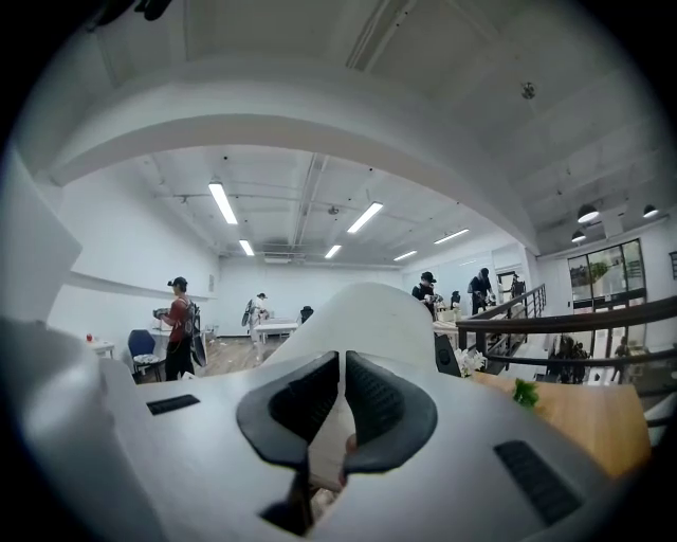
(1) Give me the range from the camera to the surface at (x=414, y=228). [feet]
Solution: 18.2
(2) Could you estimate how far the surface at (x=385, y=182) is from the camera in feet?
Solution: 10.8
(3) depth check: the surface at (x=239, y=136) beyond the surface at (x=341, y=212)? (Y/N)
Solution: N
(4) Please report how much more distance separates the camera from the surface at (x=282, y=252) than from the surface at (x=277, y=192). [feet]
Solution: 9.4
(5) What's the camera's distance to the surface at (x=369, y=246) in feet?
Solution: 22.3
(6) Could you work out the distance between the surface at (x=369, y=246) and the surface at (x=341, y=212) in feet?
Solution: 9.1
